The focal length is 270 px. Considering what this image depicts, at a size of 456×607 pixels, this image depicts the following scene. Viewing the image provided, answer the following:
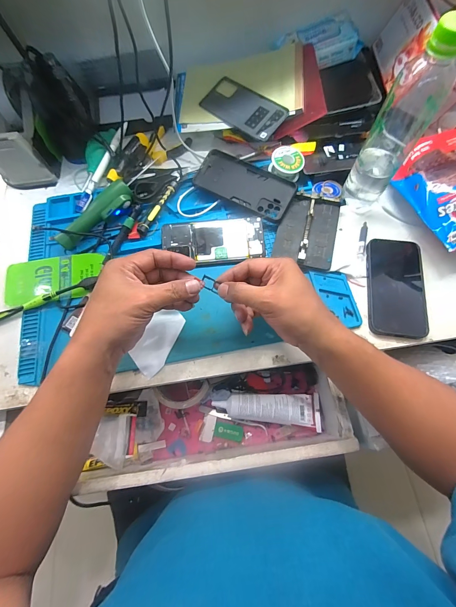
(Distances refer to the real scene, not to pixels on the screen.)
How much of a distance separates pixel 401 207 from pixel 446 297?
0.521 ft

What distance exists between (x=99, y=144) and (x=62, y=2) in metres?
0.24

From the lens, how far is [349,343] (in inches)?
11.18

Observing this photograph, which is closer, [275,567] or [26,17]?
[275,567]

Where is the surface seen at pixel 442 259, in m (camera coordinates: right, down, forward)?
(0.321, -0.066, 0.411)

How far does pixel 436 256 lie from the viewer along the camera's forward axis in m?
0.41

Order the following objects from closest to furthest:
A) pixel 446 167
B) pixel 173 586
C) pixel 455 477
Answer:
pixel 173 586 → pixel 455 477 → pixel 446 167

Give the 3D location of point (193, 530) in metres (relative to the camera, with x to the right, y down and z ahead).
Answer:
(-0.039, 0.256, 0.309)

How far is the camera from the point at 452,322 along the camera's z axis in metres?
0.38

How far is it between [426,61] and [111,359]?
44.2cm

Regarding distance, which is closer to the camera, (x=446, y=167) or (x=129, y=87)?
(x=446, y=167)

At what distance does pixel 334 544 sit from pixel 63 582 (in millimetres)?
1116

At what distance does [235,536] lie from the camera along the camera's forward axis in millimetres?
293

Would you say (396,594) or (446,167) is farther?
(446,167)

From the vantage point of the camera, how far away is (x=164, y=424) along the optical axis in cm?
44.2

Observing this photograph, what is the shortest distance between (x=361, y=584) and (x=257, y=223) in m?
0.41

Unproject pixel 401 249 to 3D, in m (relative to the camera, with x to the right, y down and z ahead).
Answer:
(0.261, -0.081, 0.412)

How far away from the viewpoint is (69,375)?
26.8cm

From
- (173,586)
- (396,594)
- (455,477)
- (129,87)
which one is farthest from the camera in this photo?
(129,87)

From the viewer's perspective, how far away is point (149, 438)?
0.43 meters

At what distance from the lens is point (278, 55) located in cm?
48.4

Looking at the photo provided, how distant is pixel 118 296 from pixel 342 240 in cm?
34.4

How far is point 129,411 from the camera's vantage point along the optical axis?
1.453ft
